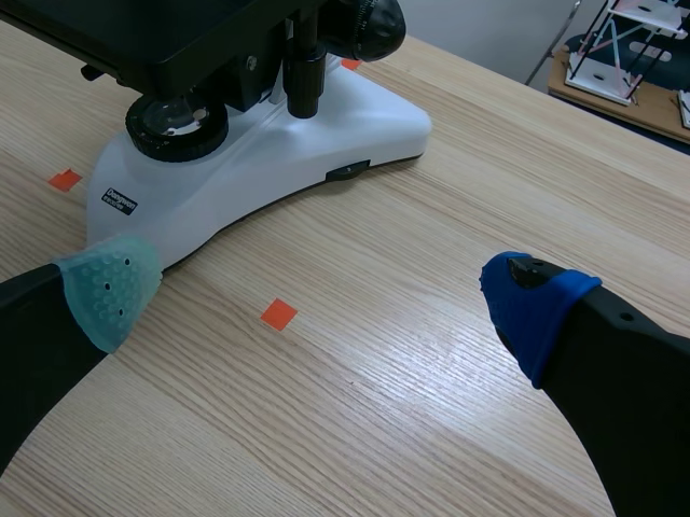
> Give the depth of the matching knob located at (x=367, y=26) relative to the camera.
25.4 centimeters
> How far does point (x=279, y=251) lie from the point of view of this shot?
33.5 centimeters
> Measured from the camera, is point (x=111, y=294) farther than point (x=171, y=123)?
no
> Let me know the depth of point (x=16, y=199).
32.9 centimeters
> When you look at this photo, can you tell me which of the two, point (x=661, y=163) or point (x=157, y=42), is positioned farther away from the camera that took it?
point (x=661, y=163)
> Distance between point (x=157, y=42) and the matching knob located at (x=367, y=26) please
14.0 centimeters
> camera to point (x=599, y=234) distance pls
39.0 centimeters
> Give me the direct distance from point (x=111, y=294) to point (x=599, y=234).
41.0 centimeters
